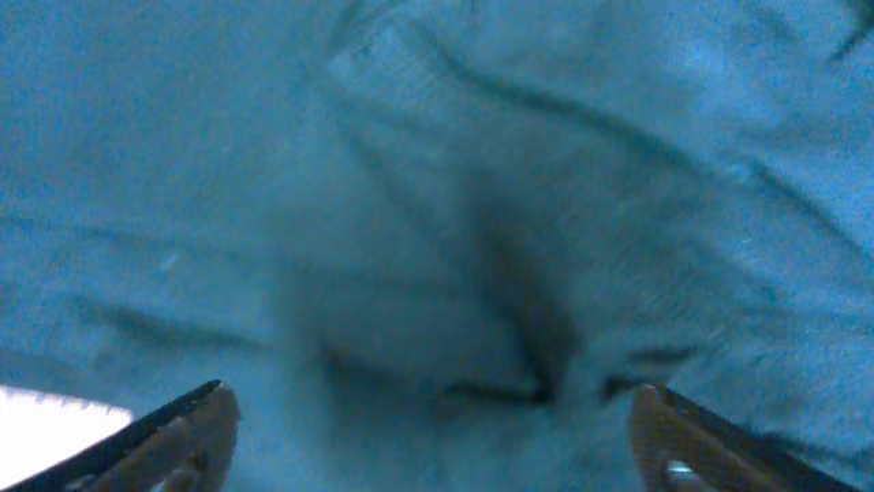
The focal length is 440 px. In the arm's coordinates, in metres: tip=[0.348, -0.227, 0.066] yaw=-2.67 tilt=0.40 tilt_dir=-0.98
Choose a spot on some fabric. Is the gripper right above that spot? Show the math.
Fabric: pixel (362, 204)
Where the gripper would land: (440, 346)
Offset right in the picture ~ -0.026 m
Offset up in the picture ~ 0.046 m
Picture right, in the arm's axes = (cos(yaw), sin(yaw)) = (cos(-2.67), sin(-2.67)) = (-0.891, -0.454)
Picture up, in the arm's axes = (-sin(yaw), cos(yaw)) = (0.454, -0.891)
Move = offset right * picture right + offset up * picture up = -0.026 * (-0.891, -0.454) + 0.046 * (0.454, -0.891) = (0.044, -0.029) m
Target = tip + move = (0.348, -0.227) + (0.044, -0.029) = (0.392, -0.256) m
Length of the move = sqrt(0.044**2 + (-0.029)**2) = 0.053 m
Lined up (within 0.02 m)? 0.053 >= 0.02, so no
